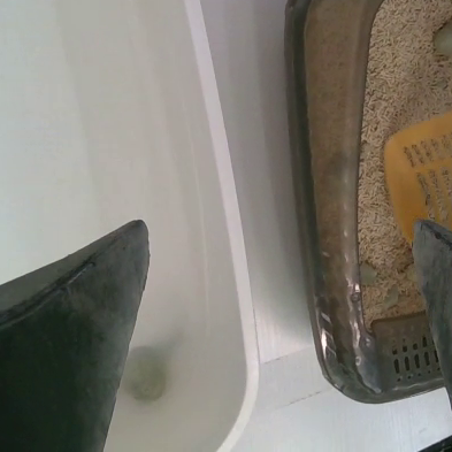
> Once the photo is flipped left to right, which side of the frame holds the litter box at (389,362), left or right?
left
> Where should a robot be, right or left of the litter box at (389,362), to pull it away from the side edge of the picture it's nearest?
left
